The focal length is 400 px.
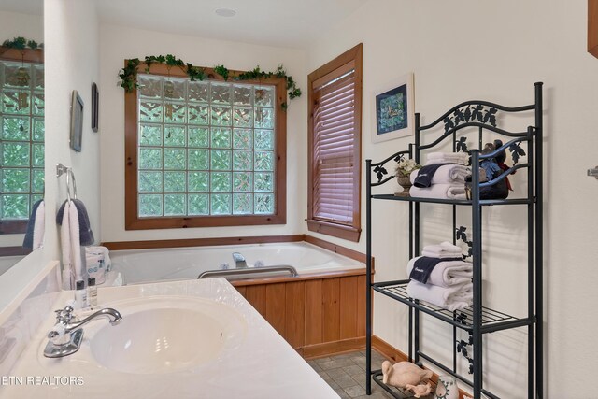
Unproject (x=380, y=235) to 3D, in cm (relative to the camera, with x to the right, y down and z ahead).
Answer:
(57, 25, 277)

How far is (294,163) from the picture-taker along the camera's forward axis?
4.01 metres

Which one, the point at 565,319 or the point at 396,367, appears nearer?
the point at 565,319

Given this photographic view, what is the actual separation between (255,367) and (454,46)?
1948 mm

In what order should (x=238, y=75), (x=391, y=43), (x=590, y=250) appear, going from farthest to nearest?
(x=238, y=75)
(x=391, y=43)
(x=590, y=250)

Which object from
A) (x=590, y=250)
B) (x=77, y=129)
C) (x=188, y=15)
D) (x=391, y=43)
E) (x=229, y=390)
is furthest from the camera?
(x=188, y=15)

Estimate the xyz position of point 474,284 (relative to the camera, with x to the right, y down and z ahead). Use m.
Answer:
(0.69, 0.33, 1.56)

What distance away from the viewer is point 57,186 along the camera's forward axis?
5.65ft

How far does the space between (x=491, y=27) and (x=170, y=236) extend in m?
2.95

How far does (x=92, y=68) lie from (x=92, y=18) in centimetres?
40

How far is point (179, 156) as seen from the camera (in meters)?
3.63

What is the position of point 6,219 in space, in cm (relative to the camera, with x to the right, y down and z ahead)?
(-65, 4, 88)

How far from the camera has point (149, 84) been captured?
3.54 metres

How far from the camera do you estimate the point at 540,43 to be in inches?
65.4

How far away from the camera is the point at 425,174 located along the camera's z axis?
5.98 ft

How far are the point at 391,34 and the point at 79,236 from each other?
2.23m

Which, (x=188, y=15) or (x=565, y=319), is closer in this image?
(x=565, y=319)

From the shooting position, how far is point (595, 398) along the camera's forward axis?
1.45 meters

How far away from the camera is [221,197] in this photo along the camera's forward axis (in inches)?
149

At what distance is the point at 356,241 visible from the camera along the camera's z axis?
3.06 metres

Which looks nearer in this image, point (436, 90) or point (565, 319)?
point (565, 319)

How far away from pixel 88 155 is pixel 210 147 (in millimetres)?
1217

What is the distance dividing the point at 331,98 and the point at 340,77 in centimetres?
22
